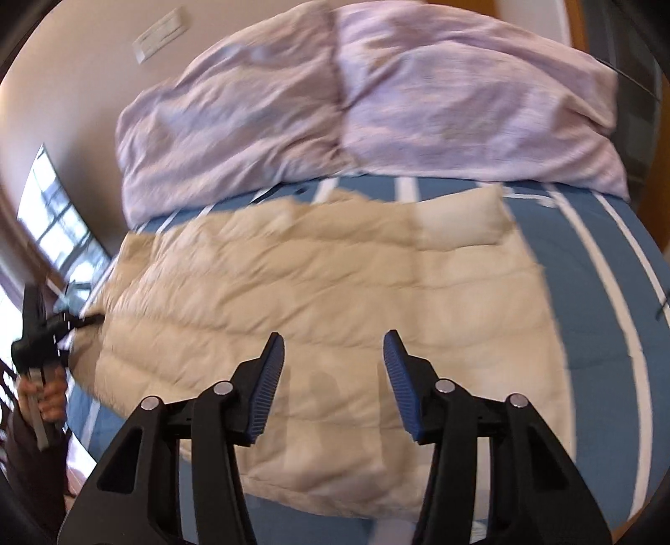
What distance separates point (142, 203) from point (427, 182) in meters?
0.645

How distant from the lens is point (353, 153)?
40.2cm

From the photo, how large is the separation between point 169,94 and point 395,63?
46.5 centimetres

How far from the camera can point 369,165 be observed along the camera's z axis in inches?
15.84

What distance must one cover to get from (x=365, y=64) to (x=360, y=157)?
0.527 feet

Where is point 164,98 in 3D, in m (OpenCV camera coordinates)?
(-0.377, -0.386, 0.380)

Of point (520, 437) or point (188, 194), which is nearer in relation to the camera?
point (520, 437)

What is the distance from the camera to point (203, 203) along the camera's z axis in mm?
481

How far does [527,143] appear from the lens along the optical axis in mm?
272

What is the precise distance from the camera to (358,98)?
361 mm

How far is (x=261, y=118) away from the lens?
38.2cm

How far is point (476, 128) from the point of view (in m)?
0.300

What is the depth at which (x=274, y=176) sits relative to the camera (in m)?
0.435

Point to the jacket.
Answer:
[335, 294]

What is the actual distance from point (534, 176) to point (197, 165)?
62.2cm

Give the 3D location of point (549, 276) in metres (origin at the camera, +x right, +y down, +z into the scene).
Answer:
(0.232, 0.003, 0.209)

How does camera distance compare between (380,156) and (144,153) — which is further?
(144,153)

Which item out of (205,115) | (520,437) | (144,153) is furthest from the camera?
(144,153)
